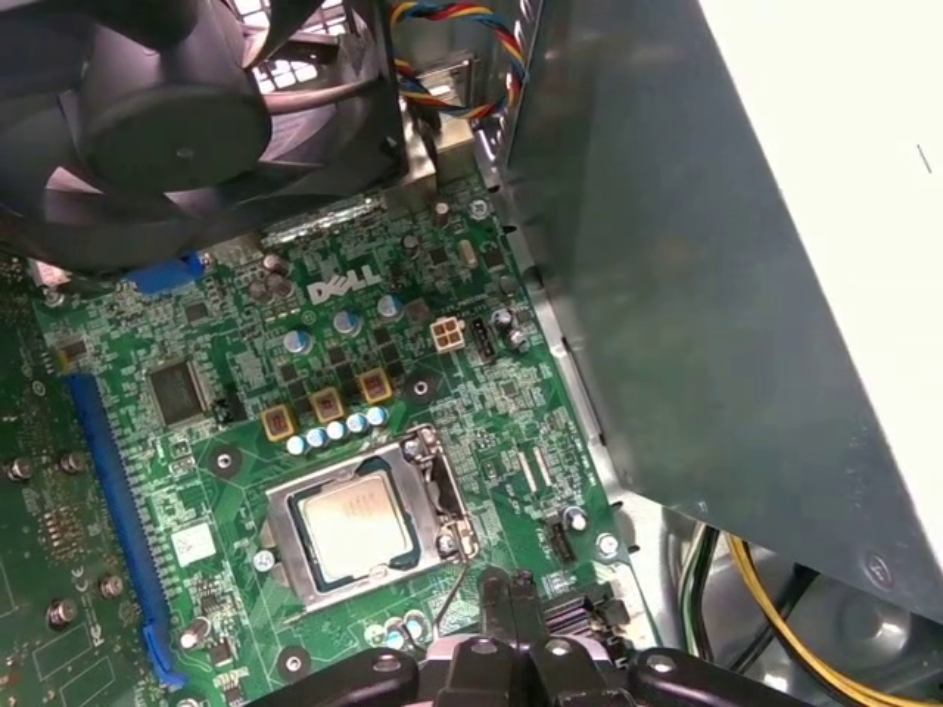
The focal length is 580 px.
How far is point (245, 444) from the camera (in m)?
0.210
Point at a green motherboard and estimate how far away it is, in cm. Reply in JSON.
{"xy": [335, 338], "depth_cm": 21.5}
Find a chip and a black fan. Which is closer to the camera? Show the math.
Chip: at (174, 389), depth: about 20.8 cm
Black fan: at (149, 153), depth: about 11.8 cm
Depths: 11.8 < 20.8
Closer: black fan
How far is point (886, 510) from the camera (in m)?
0.080
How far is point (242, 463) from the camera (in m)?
0.209
